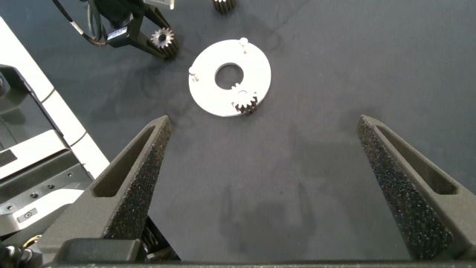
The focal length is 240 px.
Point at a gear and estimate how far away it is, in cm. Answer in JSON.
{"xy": [162, 39], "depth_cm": 41.1}
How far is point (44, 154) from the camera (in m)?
0.435
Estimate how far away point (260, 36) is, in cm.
41.6
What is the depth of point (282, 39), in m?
0.408
